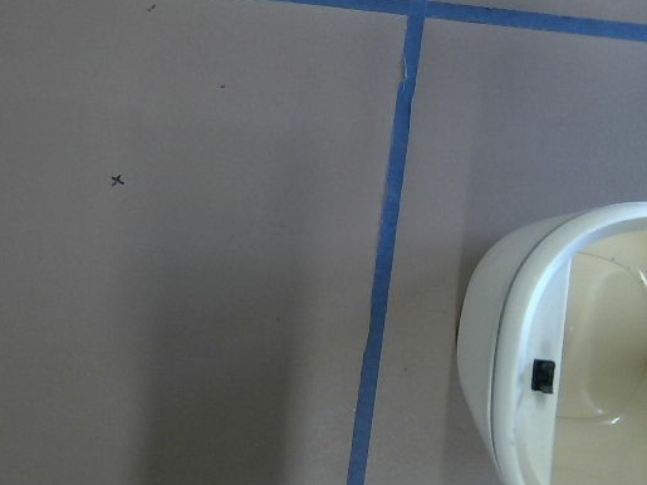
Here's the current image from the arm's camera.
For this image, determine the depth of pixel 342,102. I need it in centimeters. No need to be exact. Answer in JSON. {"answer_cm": 35}
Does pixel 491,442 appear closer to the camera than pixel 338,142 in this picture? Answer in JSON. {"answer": true}
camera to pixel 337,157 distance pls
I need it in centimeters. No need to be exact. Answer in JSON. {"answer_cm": 35}
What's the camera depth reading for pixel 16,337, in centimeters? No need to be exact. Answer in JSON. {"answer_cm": 36}
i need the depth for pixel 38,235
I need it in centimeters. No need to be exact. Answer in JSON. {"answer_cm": 36}
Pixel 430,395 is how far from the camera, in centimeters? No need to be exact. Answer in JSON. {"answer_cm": 34}
